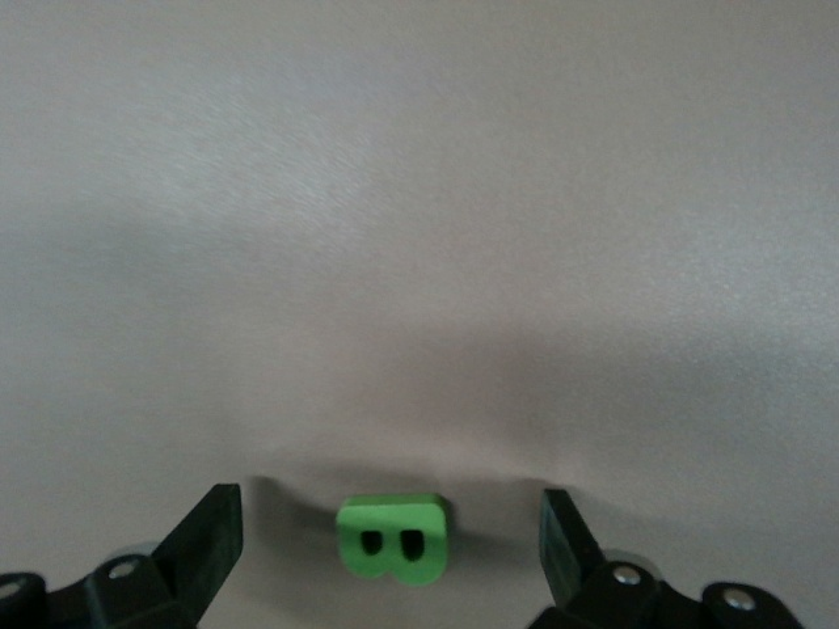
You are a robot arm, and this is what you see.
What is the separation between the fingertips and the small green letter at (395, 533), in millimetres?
18 millimetres
